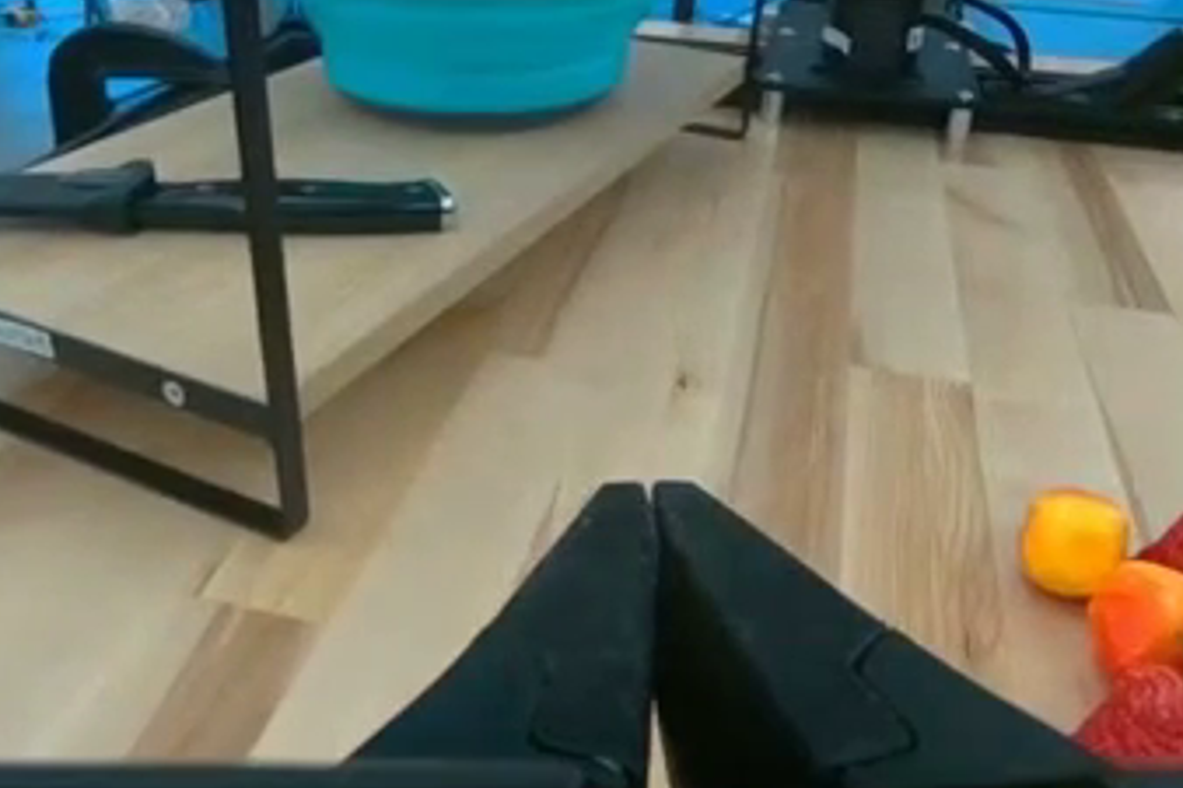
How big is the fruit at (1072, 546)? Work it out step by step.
True span ≈ 2.8 cm
Opposite edges: (1064, 593), (1083, 493)
Span in the image = √((1083 − 1064)² + (593 − 493)²) = 102 px
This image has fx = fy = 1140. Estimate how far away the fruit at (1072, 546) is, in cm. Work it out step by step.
Distance from the camera = focal length × true span ÷ span in the image = 1140 × 2.8 ÷ 102 = 31.3 cm
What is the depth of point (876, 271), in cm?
49.8
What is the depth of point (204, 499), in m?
0.341
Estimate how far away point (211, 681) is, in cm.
28.2
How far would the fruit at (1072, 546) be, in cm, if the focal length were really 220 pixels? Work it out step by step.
Distance from the camera = focal length × true span ÷ span in the image = 220 × 2.8 ÷ 102 = 6.0 cm
